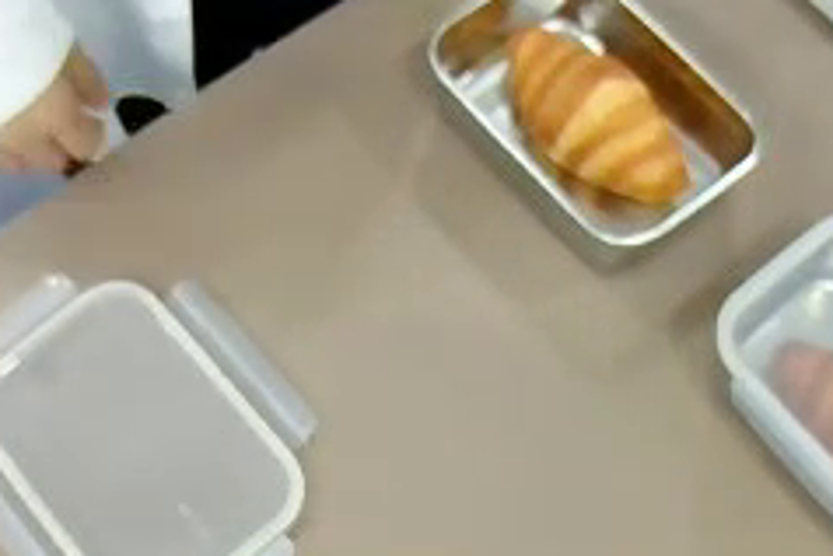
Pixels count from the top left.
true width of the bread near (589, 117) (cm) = 7
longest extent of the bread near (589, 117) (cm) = 12
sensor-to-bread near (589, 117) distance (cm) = 71
